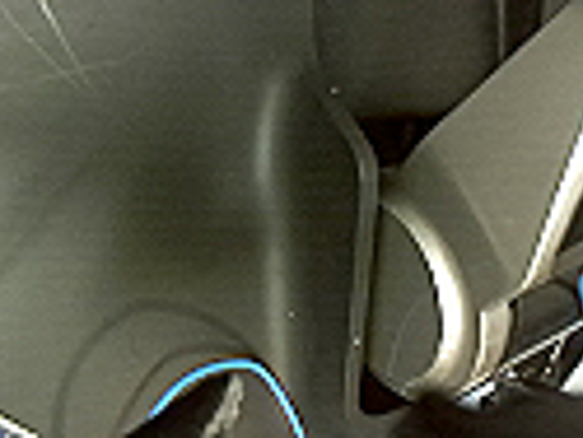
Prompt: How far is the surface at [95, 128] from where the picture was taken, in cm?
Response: roughly 16.9 centimetres

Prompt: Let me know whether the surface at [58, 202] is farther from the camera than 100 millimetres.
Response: yes

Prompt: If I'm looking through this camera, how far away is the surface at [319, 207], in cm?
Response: roughly 20.4 centimetres

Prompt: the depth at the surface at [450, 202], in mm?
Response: roughly 187 millimetres

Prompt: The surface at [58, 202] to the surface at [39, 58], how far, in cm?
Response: roughly 5.5 centimetres

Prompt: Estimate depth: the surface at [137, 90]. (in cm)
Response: roughly 17.4 centimetres

